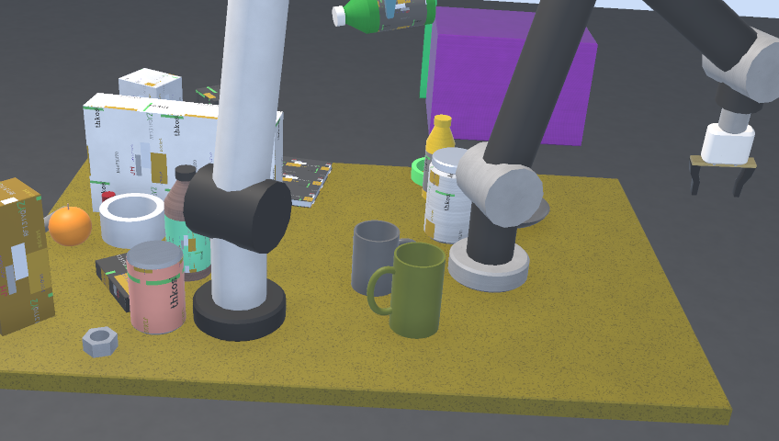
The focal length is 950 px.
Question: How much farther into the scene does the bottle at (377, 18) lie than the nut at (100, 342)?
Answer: 0.8 feet

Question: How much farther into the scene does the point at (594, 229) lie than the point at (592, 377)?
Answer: 1.3 feet

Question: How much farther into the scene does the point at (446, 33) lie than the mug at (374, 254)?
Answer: 7.7 feet

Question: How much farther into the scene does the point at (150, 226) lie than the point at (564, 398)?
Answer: 0.9 feet

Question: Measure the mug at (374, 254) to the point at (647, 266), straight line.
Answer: 1.5 feet

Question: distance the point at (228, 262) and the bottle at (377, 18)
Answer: 1.5 feet

